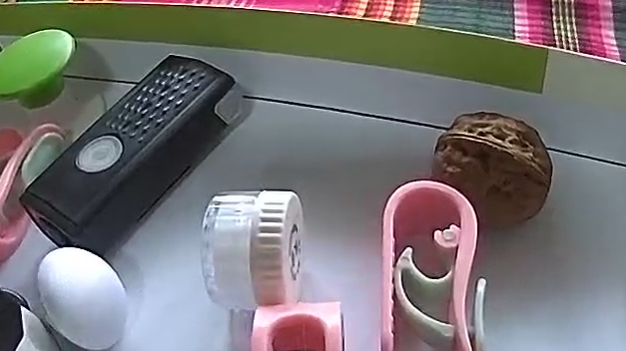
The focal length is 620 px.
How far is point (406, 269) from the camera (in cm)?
13.3
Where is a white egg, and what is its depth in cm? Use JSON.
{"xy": [82, 298], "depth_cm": 13.4}
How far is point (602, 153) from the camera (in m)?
0.158
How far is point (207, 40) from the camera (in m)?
0.182
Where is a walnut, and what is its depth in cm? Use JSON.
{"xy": [494, 166], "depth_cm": 13.9}
